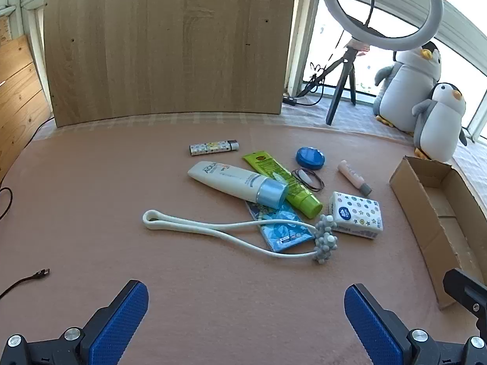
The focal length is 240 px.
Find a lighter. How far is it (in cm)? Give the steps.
Location: (213, 147)
Edge pixels: (189, 150), (238, 144)
Apparent span = √((238 − 189)² + (150 − 144)²) = 49 px
Actual span ≈ 8.4 cm
Distance from the camera = focal length × actual span / apparent span = 240 × 8.4 / 49 = 41.1 cm
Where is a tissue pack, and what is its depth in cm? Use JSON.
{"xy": [356, 215], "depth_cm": 30.0}
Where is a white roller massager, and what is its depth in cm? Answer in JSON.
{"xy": [219, 229], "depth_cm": 29.7}
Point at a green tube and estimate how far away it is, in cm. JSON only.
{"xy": [298, 194], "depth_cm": 32.2}
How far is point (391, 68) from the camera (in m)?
0.476
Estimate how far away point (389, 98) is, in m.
0.507
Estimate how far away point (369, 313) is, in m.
0.080
